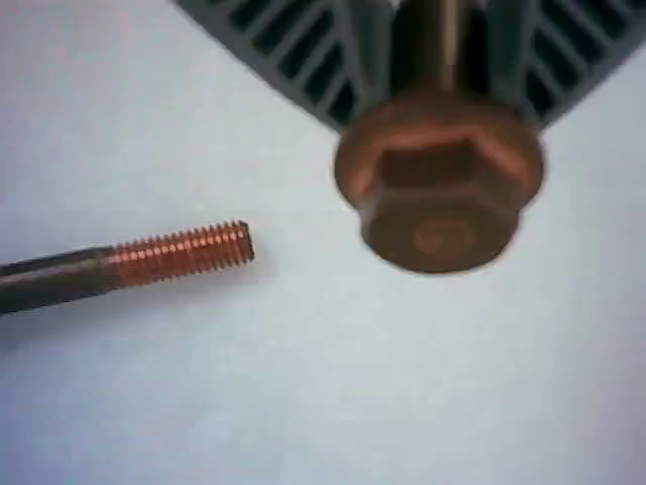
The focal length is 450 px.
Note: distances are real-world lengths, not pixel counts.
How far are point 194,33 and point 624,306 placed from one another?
0.229 meters

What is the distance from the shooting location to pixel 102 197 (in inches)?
8.98

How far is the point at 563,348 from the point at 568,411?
0.109 feet

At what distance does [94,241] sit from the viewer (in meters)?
0.234

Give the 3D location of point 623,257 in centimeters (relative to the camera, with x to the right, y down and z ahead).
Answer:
(13.2, 0.6, 20.2)

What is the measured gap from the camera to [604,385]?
8.48 inches

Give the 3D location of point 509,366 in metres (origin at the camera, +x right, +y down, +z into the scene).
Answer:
(0.090, 0.059, 0.220)

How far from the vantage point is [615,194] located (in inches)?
7.75

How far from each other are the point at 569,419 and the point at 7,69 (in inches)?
12.52

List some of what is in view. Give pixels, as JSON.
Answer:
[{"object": "copper bolt", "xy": [439, 193]}]

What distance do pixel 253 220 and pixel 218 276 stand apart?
35mm

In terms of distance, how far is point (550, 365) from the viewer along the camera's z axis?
0.217m

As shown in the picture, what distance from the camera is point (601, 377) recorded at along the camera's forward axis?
215mm

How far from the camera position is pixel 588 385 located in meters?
0.216

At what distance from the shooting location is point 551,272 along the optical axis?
0.682ft
